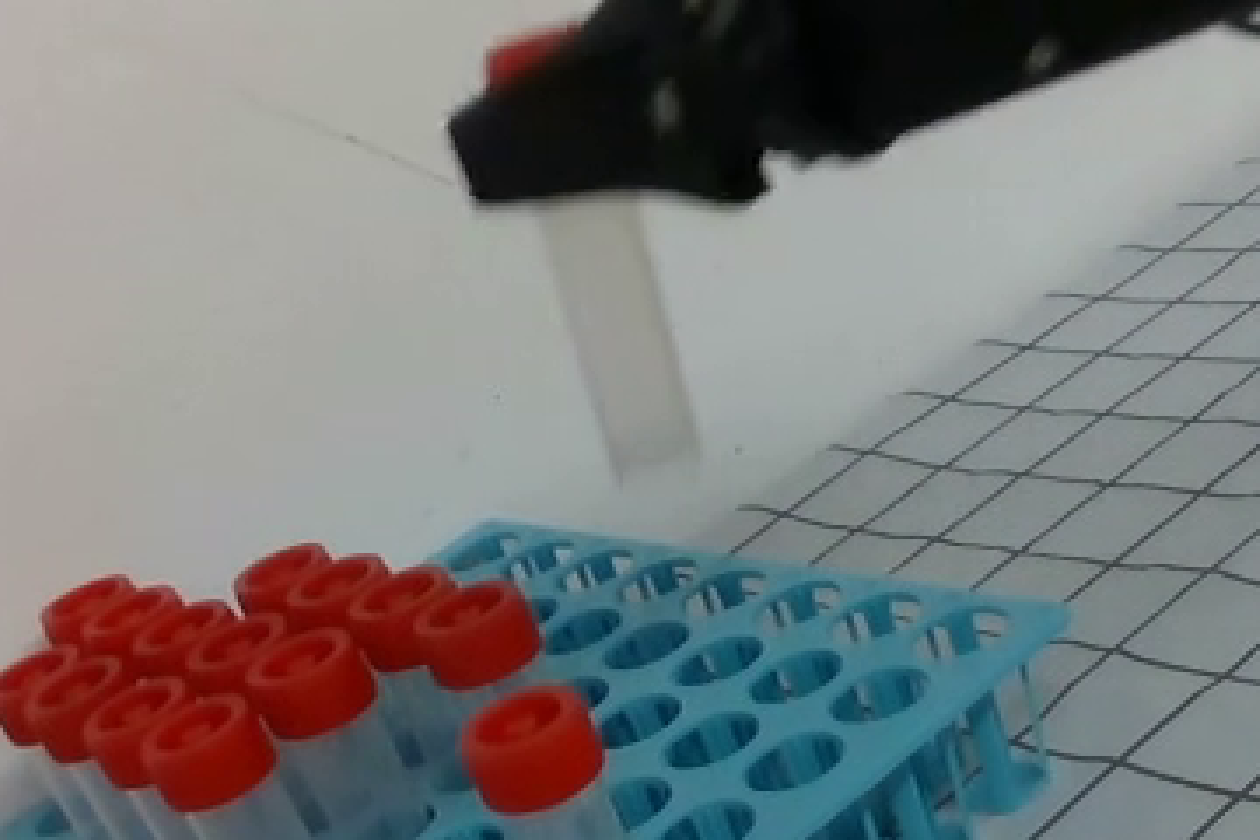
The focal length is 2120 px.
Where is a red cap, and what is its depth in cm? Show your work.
Location: (530, 747)
Endpoints: (473, 780), (592, 721)
Span in pixels = sqrt((592 - 473)^2 + (780 - 721)^2) = 133 px
True span: about 2.8 cm
Distance from the camera = focal length * true span / span in pixels = 2120 * 2.8 / 133 = 44.6 cm
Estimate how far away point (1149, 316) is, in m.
0.841
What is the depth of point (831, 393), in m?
0.830
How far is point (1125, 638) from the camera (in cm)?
62.0
